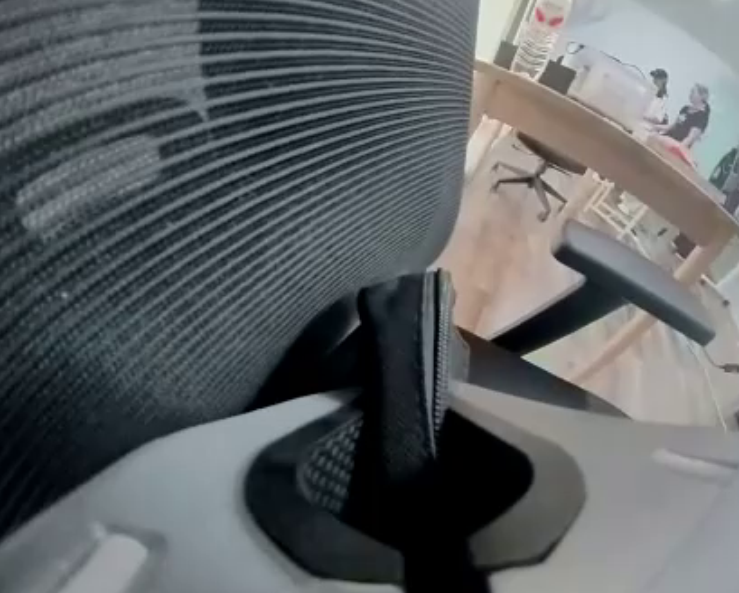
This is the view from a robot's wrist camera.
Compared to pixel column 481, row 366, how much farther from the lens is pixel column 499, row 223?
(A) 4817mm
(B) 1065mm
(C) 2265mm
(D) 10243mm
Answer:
(B)
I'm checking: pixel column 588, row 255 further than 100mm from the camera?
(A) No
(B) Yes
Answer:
(B)
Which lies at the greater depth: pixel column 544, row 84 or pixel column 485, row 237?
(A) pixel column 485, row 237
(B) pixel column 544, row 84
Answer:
(A)
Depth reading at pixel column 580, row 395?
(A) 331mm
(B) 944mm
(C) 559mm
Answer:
(A)
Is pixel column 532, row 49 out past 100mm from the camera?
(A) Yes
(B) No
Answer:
(A)
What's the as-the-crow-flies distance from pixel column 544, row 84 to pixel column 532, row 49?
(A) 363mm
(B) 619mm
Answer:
(A)
